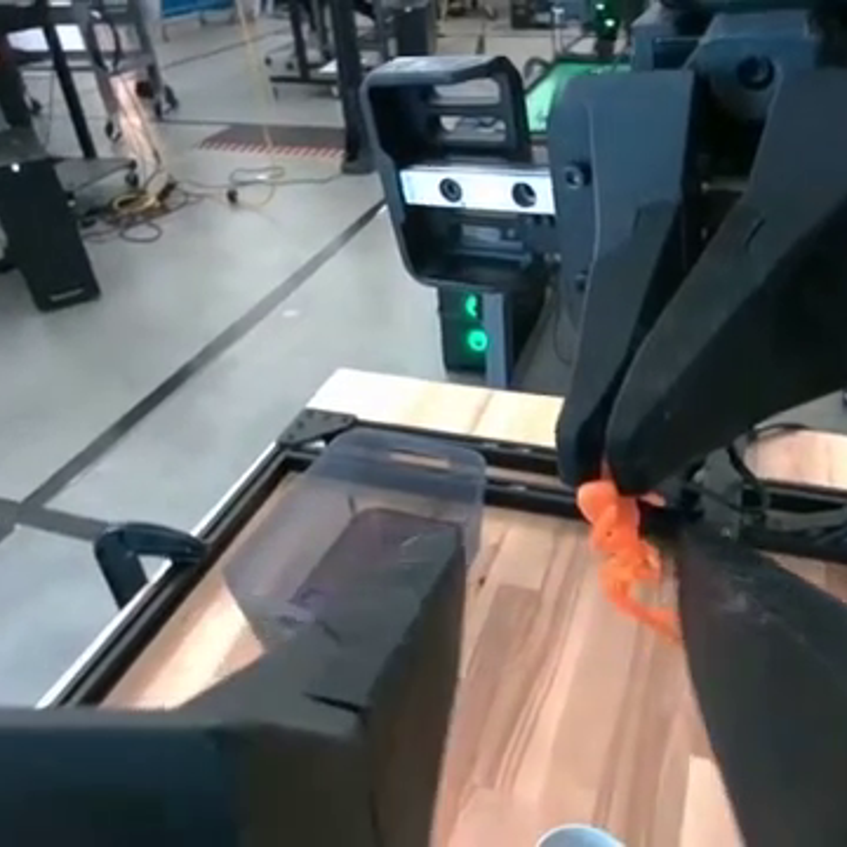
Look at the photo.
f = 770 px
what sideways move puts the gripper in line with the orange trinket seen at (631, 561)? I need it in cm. 0.8 to the right
